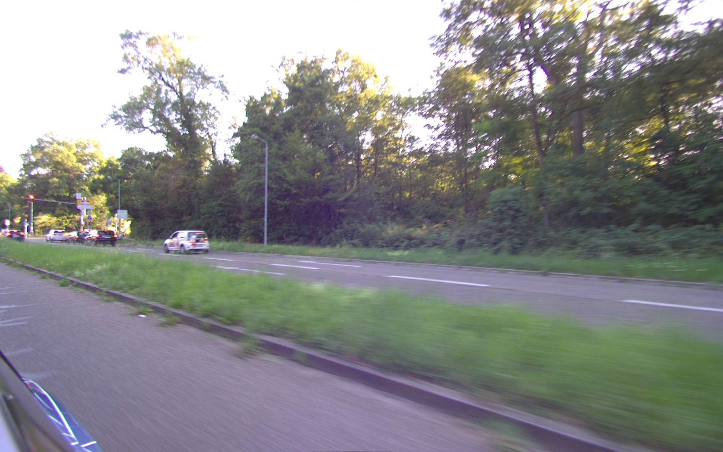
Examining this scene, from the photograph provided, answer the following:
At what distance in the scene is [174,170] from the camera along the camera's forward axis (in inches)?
1542

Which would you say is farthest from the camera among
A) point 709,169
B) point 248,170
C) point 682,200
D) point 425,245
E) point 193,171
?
point 193,171

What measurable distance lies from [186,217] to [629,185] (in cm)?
3901

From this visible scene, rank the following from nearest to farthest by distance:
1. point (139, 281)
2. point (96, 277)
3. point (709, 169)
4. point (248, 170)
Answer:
point (139, 281) < point (96, 277) < point (709, 169) < point (248, 170)

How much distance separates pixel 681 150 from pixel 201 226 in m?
37.8

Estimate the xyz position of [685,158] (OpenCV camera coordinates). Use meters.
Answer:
(13.82, -2.68, 15.75)

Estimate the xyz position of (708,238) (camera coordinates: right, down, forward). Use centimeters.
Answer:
(1265, 47, 1346)

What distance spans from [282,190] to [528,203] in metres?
15.9

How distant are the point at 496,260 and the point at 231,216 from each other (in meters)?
26.3

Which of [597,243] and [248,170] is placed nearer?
[597,243]

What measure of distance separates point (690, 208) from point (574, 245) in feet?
14.9

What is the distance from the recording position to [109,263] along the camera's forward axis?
10.4 meters

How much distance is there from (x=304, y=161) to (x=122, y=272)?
16.7 meters

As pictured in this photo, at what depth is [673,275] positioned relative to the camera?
33.2ft

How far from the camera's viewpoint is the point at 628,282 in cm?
1050

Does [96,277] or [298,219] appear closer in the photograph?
[96,277]

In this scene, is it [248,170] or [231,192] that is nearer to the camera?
[248,170]

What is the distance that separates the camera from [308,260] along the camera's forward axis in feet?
65.0

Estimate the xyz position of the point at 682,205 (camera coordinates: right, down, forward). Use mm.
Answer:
(13695, -794, 15777)

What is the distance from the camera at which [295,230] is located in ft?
93.3

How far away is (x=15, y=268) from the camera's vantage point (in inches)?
614

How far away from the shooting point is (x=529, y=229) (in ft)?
61.5

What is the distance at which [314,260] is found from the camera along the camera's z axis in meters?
19.5
